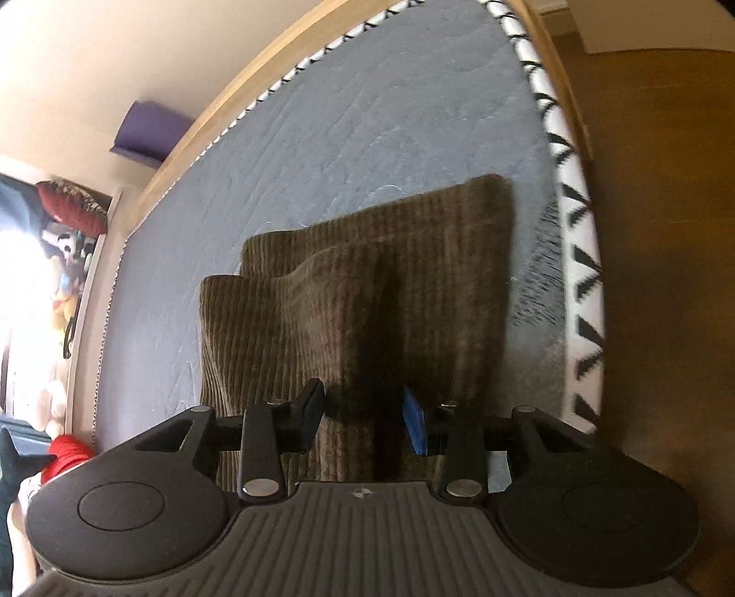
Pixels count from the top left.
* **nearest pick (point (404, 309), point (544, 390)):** Point (544, 390)
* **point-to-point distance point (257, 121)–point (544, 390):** 463 millimetres
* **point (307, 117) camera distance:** 309 millimetres
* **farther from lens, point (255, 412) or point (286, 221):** Point (286, 221)
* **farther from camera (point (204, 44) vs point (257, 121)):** Point (204, 44)
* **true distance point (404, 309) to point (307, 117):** 264 millimetres
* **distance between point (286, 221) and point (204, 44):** 818 millimetres
